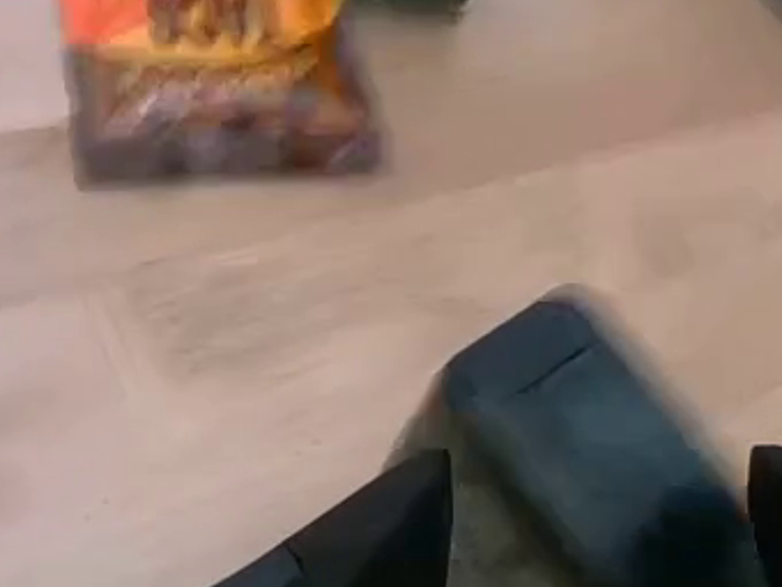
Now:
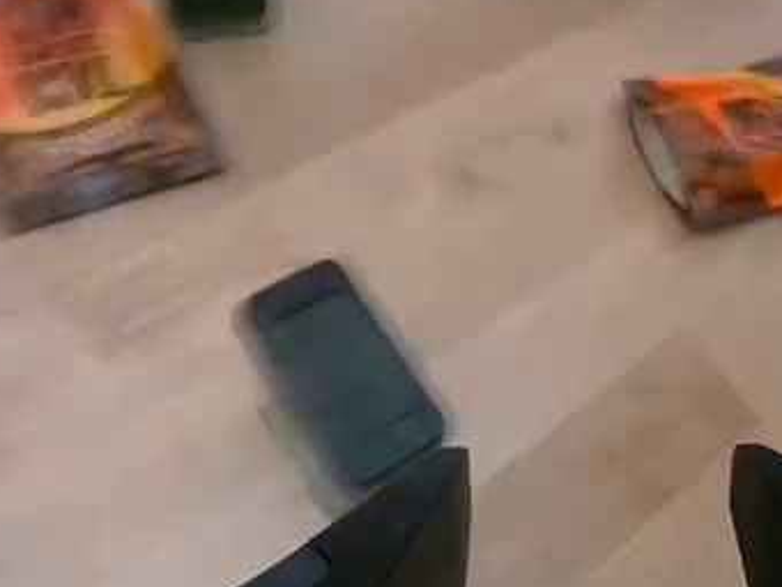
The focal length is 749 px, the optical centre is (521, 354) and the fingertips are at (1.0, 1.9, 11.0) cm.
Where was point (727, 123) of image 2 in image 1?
out of view
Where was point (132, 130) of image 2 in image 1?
[273, 93]
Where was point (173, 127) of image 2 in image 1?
[325, 103]
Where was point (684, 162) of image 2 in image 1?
out of view
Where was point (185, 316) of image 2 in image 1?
[295, 347]
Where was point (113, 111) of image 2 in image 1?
[260, 64]
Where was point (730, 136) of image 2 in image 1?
out of view
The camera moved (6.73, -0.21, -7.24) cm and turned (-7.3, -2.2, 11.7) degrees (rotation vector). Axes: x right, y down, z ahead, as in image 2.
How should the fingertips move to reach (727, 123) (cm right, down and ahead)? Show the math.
In image 1: out of view, so can't triangulate
Estimated depth ≈ 33.0 cm
Right of the camera ≈ 9.2 cm
Down from the camera ≈ -10.3 cm
Offset = (right, down, depth) - fingertips = (9.2, -10.3, 33.0) - (1.0, 1.9, 11.0) = (8.2, -12.2, 22.0) cm
Between the fingers? no
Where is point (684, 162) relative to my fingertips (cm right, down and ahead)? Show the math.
In image 1: out of view, so can't triangulate
Estimated depth ≈ 31.8 cm
Right of the camera = (x - centre x) × depth / focal length = (684 - 521) × 31.8 / 749 = 6.9 cm
Down from the camera = (y - centre y) × depth / focal length = (162 - 354) × 31.8 / 749 = -8.2 cm
Offset = (right, down, depth) - fingertips = (6.9, -8.2, 31.8) - (1.0, 1.9, 11.0) = (5.9, -10.1, 20.8) cm
Between the fingers? no
